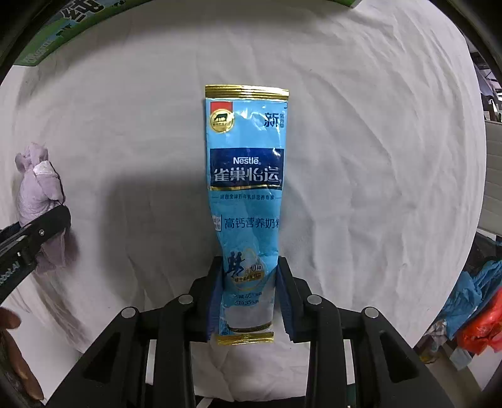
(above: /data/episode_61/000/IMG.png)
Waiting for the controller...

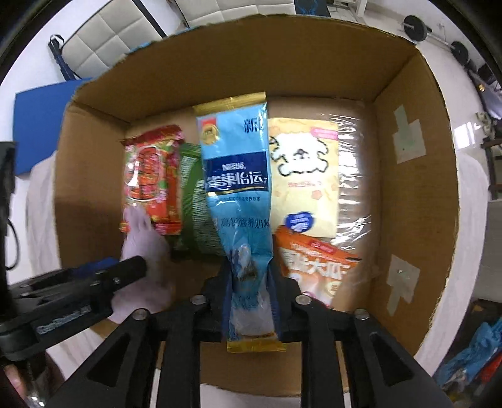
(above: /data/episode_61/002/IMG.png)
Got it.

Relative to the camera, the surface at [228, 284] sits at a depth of 3.7 inches.
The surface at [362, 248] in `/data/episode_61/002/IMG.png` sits 6.7 inches from the camera.
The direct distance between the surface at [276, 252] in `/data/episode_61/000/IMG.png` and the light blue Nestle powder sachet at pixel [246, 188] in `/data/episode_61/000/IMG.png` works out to 1.4 inches.
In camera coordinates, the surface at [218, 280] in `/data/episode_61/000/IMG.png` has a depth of 3.4 inches.
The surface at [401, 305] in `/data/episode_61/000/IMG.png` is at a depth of 4.8 inches.
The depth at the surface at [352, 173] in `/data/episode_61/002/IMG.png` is 6.5 inches.
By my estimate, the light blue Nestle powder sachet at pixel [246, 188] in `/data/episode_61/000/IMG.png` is 3.4 inches from the camera.
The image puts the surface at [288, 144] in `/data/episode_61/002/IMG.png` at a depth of 6.3 inches.
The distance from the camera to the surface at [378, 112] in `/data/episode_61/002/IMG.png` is 5.8 inches.
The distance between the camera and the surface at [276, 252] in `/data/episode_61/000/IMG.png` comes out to 3.7 inches.
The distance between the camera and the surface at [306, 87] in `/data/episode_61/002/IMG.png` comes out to 6.0 inches.
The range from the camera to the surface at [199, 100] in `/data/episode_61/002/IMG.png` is 7.0 inches.
